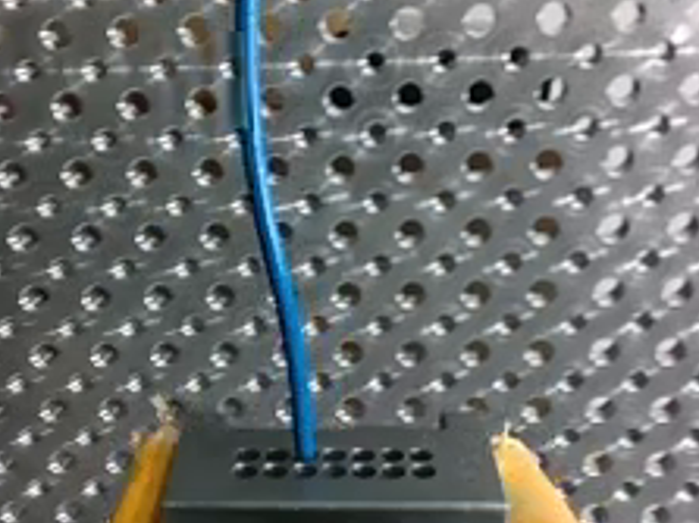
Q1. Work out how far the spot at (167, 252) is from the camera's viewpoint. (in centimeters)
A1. 29.3

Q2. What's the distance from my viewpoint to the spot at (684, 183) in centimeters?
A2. 28.1

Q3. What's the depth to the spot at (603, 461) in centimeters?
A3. 31.3

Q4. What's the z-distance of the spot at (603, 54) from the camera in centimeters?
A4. 27.1

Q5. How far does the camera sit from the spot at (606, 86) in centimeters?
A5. 27.4

